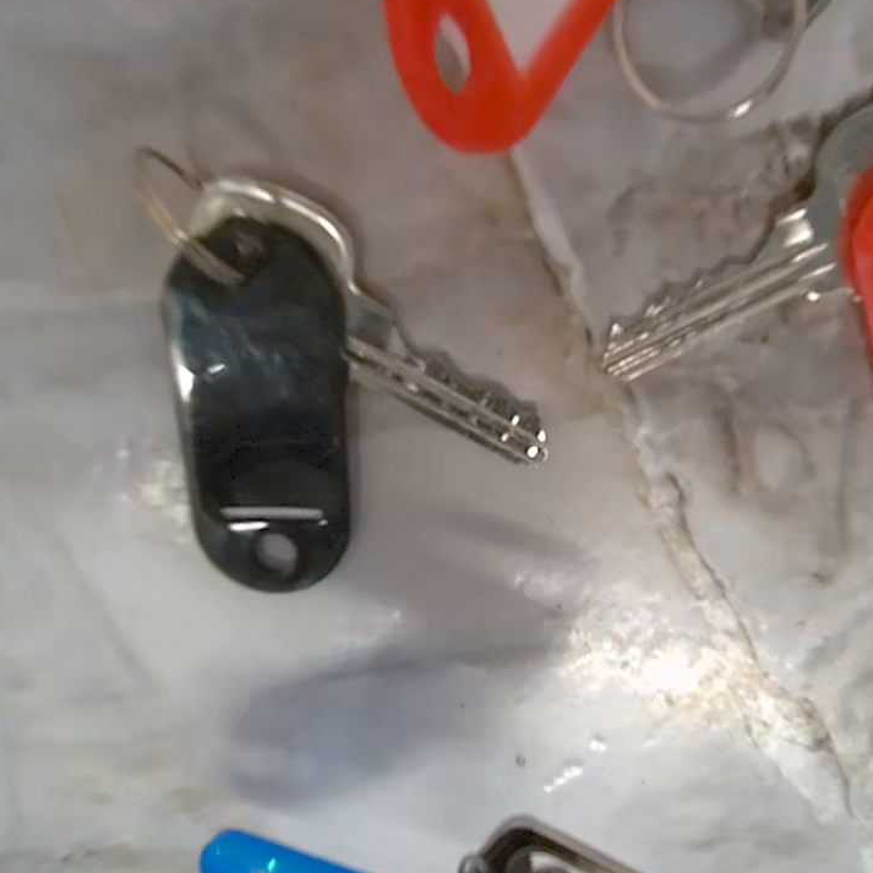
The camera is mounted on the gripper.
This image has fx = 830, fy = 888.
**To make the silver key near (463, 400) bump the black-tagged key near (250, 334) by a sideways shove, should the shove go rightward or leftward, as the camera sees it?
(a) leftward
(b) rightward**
a

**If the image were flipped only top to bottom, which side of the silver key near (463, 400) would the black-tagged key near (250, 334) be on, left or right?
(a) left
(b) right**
a

